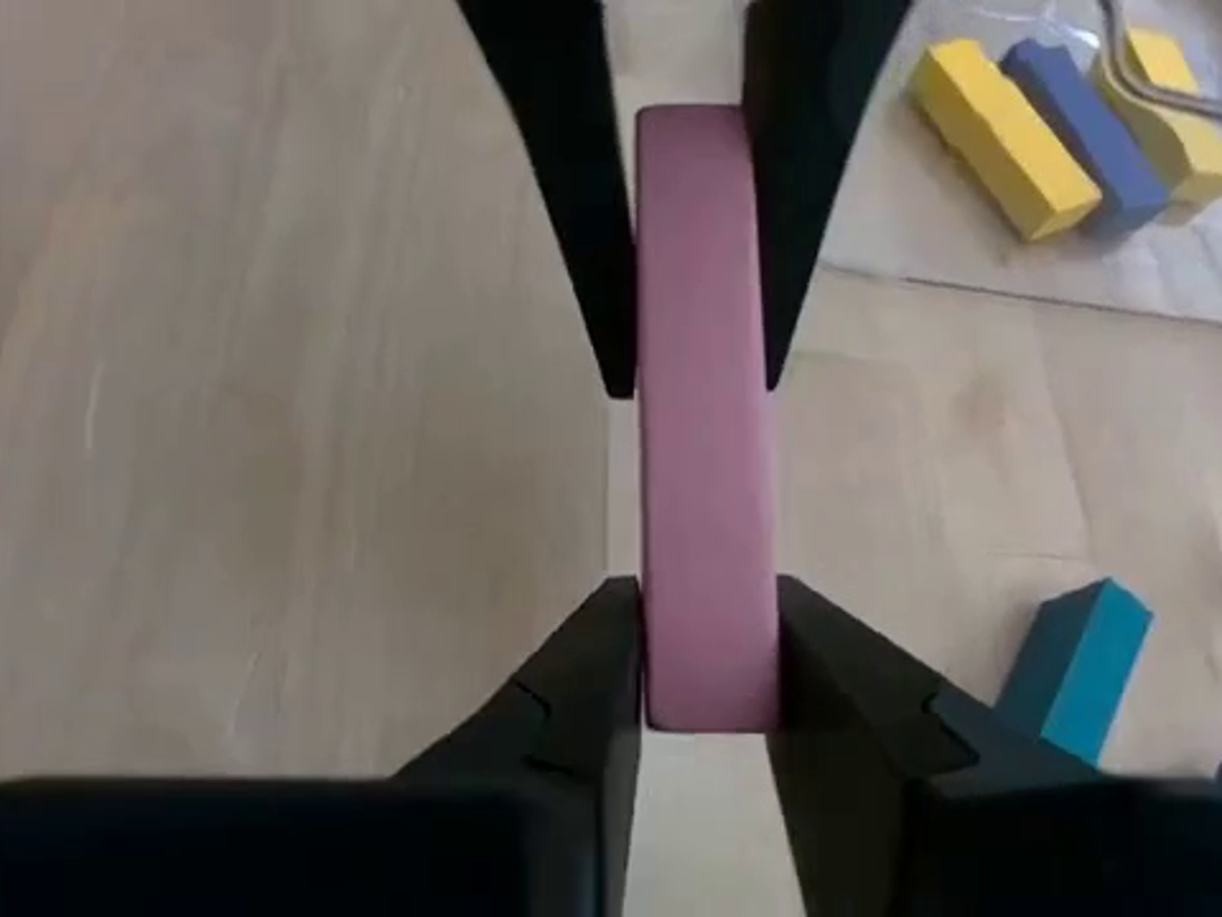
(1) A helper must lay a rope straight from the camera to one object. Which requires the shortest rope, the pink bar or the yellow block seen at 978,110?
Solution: the pink bar
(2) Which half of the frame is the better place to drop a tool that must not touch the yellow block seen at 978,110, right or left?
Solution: left
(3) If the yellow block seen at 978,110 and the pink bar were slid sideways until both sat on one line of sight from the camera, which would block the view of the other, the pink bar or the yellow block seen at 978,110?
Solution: the pink bar
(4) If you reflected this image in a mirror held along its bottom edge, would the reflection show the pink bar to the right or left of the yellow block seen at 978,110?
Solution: left
